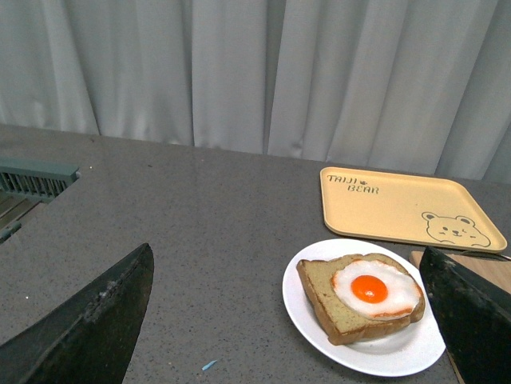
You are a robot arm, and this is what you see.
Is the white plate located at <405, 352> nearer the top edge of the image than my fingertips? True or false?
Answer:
false
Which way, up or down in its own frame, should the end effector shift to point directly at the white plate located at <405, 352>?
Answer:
down
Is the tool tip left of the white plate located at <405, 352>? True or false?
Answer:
true
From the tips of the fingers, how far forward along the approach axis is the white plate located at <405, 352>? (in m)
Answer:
0.135 m
